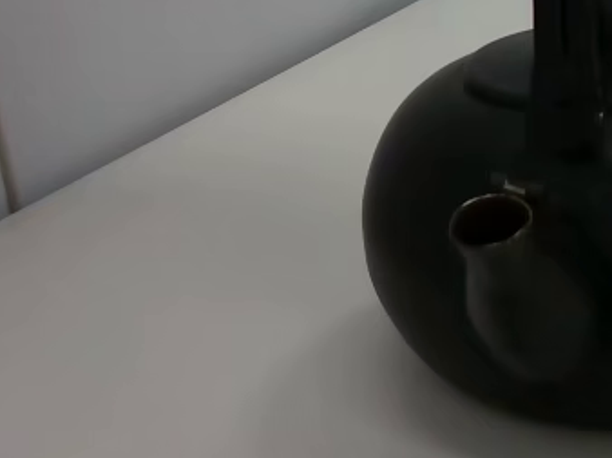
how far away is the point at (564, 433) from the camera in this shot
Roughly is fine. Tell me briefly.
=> The point at (564, 433) appears at a camera distance of 11 inches.
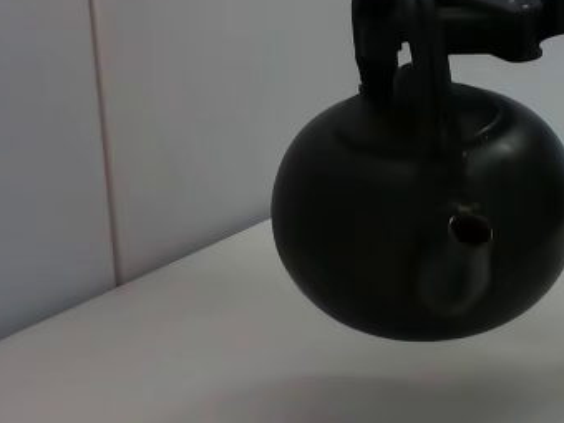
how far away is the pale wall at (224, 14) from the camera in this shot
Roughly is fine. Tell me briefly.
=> The pale wall at (224, 14) appears at a camera distance of 28 inches.
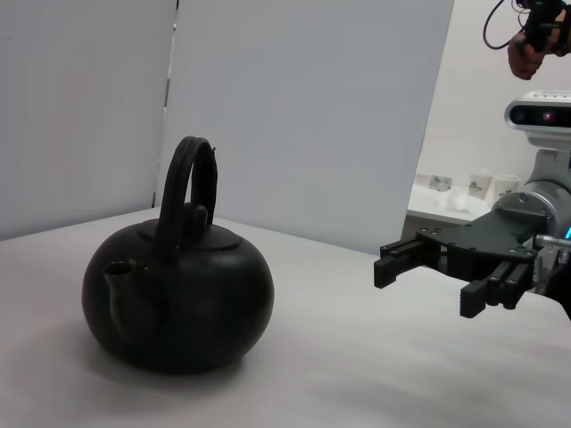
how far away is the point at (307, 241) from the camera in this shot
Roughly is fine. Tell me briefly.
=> The point at (307, 241) appears at a camera distance of 31 inches.
